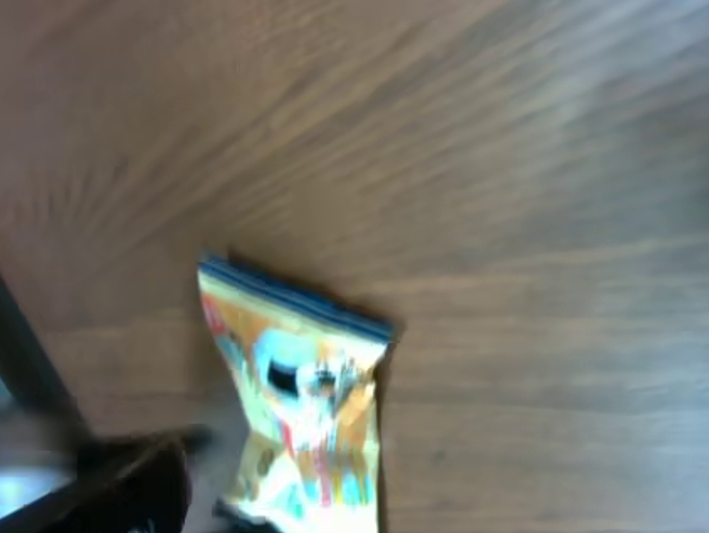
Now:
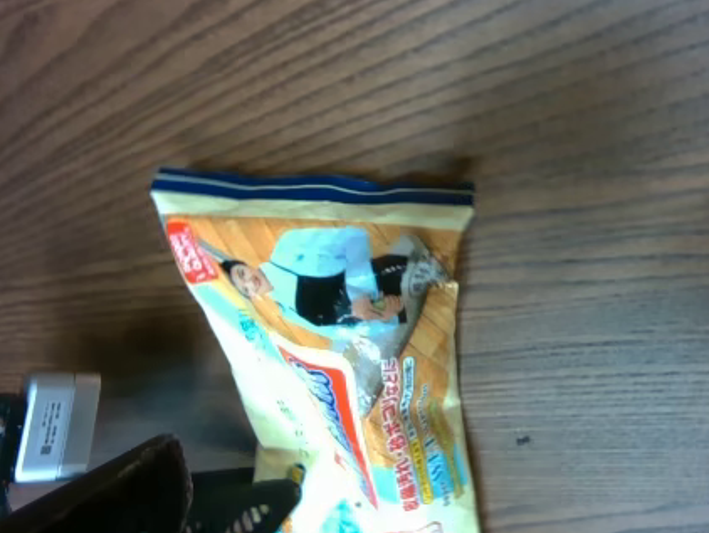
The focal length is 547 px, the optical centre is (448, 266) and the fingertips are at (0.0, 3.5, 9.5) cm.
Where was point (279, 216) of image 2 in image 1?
[267, 316]
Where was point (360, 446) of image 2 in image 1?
[299, 464]
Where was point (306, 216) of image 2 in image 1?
[283, 321]
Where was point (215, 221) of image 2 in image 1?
[229, 306]
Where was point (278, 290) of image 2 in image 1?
[258, 362]
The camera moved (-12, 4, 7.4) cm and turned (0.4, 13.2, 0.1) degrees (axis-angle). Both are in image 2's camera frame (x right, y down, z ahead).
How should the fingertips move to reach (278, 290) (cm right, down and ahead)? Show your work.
Same point in image 1: (258, 362)
Lens distortion: small
Corrected for the turn = (258, 362) rotated by (-0.4, -13.2, -0.1) degrees = (101, 378)
Shift in x = 101 - 278 = -177 px
Pixels from centre = 101 - 448 = -347 px
Depth = (focal length · move right - pixels from centre · move ahead) / shift = (547 · (-12) - (-347) · 7.4) / (-177) = (-6564 - (-2567.8)) / (-177) = -3996.2 / (-177) = 22.6 cm
Right of the camera = (x - centre x) · depth / focal length = (278 - 448) · 22.6 / 547 = -7.0 cm
Down from the camera = (y - centre y) · depth / focal length = (290 - 266) · 22.6 / 547 = 1.0 cm
Offset = (right, down, depth) - fingertips = (-7.0, 1.0, 22.6) - (0.0, 3.5, 9.5) = (-7.0, -2.5, 13.1) cm
Would closing now pinch that exact spot? no
